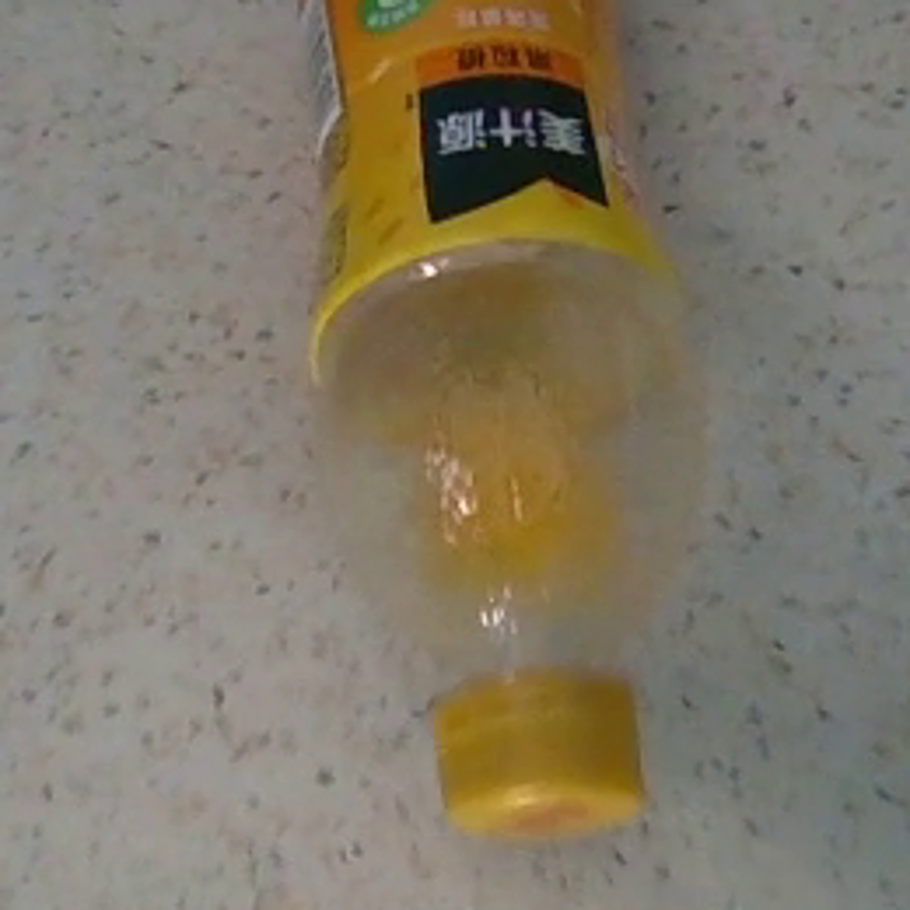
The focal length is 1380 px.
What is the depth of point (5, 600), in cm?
27.1
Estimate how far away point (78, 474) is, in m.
0.28
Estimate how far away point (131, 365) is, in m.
0.29
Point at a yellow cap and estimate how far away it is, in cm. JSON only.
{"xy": [544, 761], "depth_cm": 19.3}
